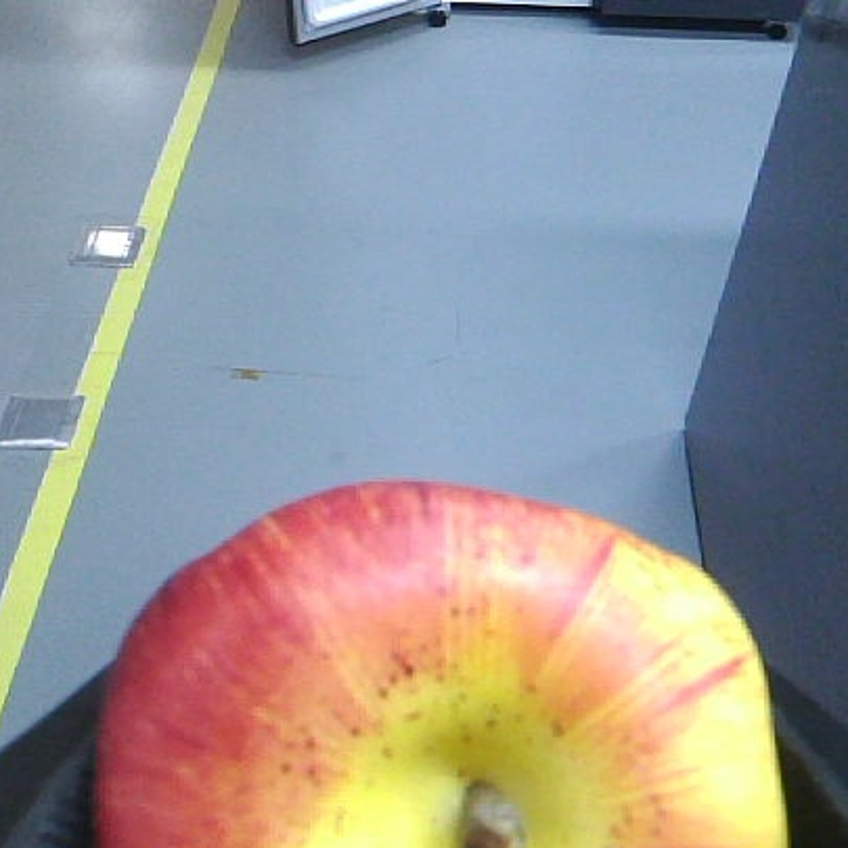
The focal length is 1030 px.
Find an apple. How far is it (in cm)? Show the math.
Position in the image: (436, 738)
Endpoints: (99, 743), (773, 743)
Size in pixels = 773 - 99 = 674 px
Physical size ≈ 6.0 cm
Depth = focal length · physical size / size in pixels = 1030 · 6.0 / 674 = 9.2 cm
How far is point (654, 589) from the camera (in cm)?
9.8
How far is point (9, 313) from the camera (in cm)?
182.4
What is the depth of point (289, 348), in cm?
177.7
